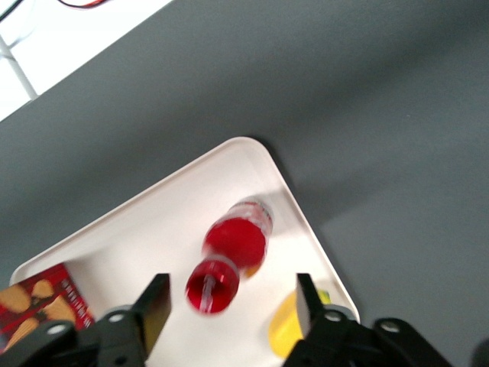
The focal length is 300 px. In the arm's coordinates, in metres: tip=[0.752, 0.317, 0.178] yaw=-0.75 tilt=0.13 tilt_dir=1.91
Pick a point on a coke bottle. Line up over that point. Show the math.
Coke bottle: at (233, 245)
Going straight down, the gripper lands at: (235, 271)
Error right in the image: about -0.005 m
Error up in the image: about 0.007 m
Image right, in the arm's axes = (cos(yaw), sin(yaw)) = (cos(-0.75), sin(-0.75)) = (0.732, -0.682)
Image up, in the arm's axes = (-sin(yaw), cos(yaw)) = (0.682, 0.732)
Move = error right * image right + error up * image up = -0.005 * (0.732, -0.682) + 0.007 * (0.682, 0.732) = (0.001, 0.009) m
New position = tip + move = (0.752, 0.317) + (0.001, 0.009) = (0.753, 0.326) m
Distance to move = sqrt(0.001^2 + 0.009^2) = 0.009 m
Lined up before the move (within 0.02 m)? 0.009 < 0.02, so yes
